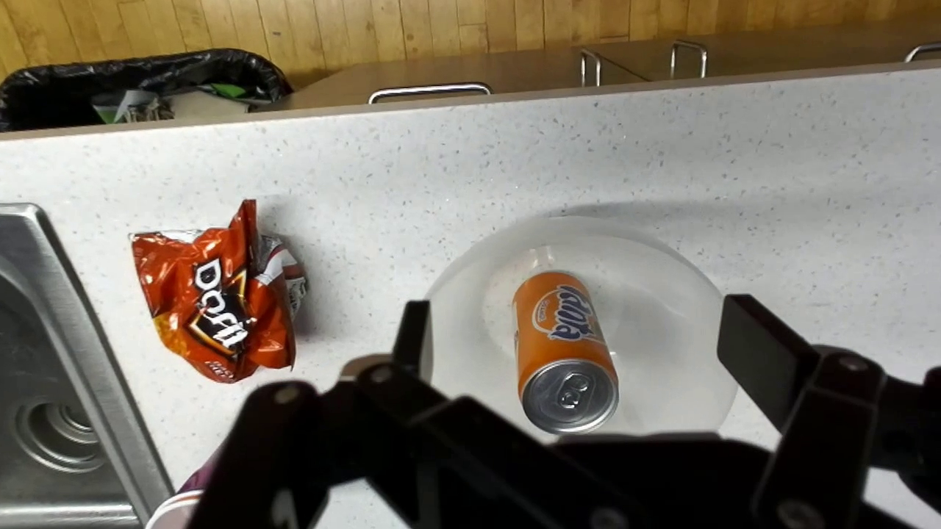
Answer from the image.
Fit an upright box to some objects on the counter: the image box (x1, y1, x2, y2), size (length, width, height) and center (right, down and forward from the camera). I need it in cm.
crumpled Doritos bag: [132, 200, 307, 383], [10.8, 10.3, 6.7], [-16.5, 2.1, 36.2] cm

